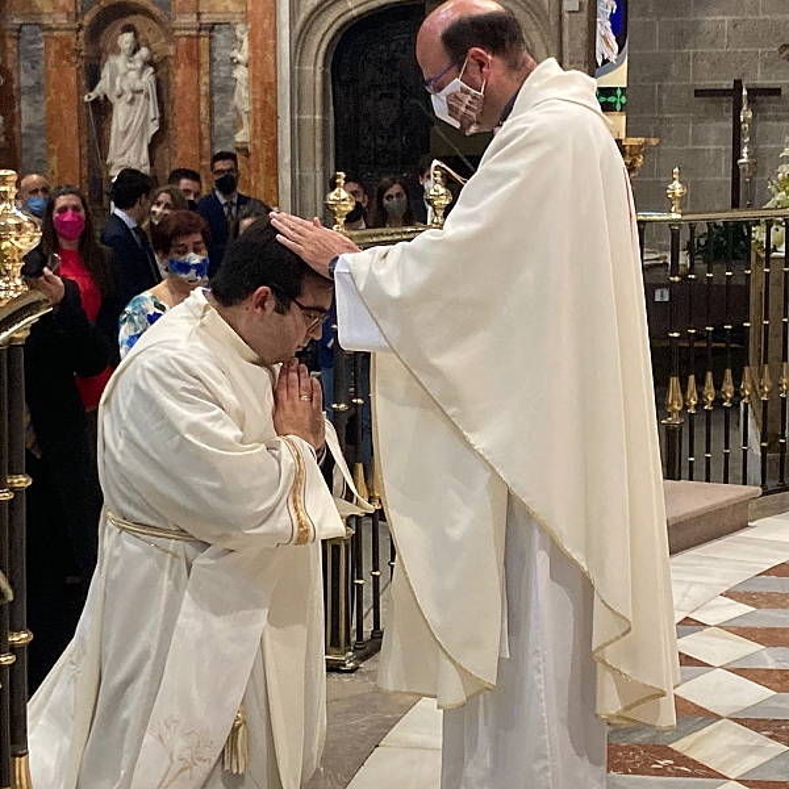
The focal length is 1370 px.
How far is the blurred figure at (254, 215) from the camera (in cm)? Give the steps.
Edges: (236, 233), (270, 208)
Actual span ~ 19.5 cm
Span in the image = sqrt((270 - 236)**2 + (233 - 208)**2) = 42 px
Distance from the camera = focal length * actual span / span in the image = 1370 * 19.5 / 42 = 636.1 cm
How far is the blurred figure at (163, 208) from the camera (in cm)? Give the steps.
Edges: (143, 226), (185, 197)
Actual span ~ 24.6 cm
Span in the image = sqrt((185 - 143)**2 + (226 - 197)**2) = 51 px
Distance from the camera = focal length * actual span / span in the image = 1370 * 24.6 / 51 = 660.8 cm
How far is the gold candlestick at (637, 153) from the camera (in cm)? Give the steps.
Edges: (616, 140), (659, 140)
Actual span ~ 17.5 cm
Span in the image = 659 - 616 = 43 px
Distance from the camera = focal length * actual span / span in the image = 1370 * 17.5 / 43 = 557.6 cm
